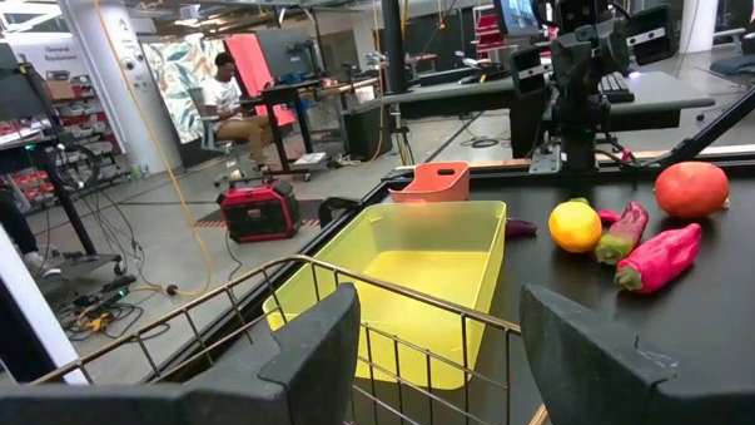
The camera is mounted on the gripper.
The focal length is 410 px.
Which way should the yellow fruit located at (574, 221) slide to get farther from the centre of the photo, left or right?
right
If the arm jogs its gripper a bit to the left in the camera image, does that move it away from or toward the bell pepper located at (664, 256)?
away from
